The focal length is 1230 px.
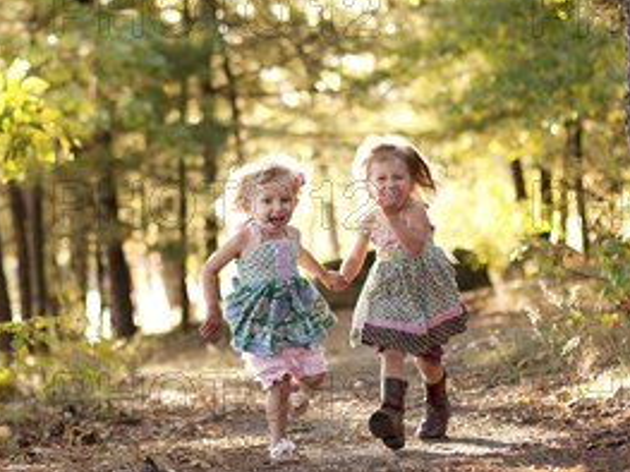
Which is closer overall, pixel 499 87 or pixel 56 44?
pixel 56 44

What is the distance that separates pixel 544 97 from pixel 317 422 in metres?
9.09

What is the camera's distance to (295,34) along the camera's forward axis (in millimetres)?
21606

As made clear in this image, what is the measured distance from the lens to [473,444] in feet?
22.0

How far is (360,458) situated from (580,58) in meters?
10.7

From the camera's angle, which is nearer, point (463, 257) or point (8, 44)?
point (8, 44)

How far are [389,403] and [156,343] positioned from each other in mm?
14079

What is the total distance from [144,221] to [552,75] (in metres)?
7.60

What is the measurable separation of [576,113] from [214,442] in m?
10.6

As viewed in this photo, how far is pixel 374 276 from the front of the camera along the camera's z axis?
724 centimetres

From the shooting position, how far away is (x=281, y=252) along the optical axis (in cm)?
700

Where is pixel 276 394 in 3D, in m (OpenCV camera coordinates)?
(-0.21, 0.89, 6.87)

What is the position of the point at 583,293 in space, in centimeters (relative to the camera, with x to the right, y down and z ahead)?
(324, 70, 1492)

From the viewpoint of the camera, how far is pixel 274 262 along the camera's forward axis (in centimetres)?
698

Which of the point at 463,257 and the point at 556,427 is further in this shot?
the point at 463,257

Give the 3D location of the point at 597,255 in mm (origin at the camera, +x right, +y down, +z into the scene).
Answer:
(1949, 134, 8530)

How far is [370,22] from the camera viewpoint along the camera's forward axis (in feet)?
70.7

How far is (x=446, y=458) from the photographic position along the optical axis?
6276 millimetres

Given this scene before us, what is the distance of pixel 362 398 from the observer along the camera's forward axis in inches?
379

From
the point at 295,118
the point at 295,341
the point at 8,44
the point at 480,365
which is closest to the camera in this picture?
the point at 295,341

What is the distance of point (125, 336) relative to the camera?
65.6ft

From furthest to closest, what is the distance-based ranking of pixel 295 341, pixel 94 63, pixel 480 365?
pixel 94 63 > pixel 480 365 > pixel 295 341

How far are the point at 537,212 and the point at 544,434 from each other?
6.95 metres
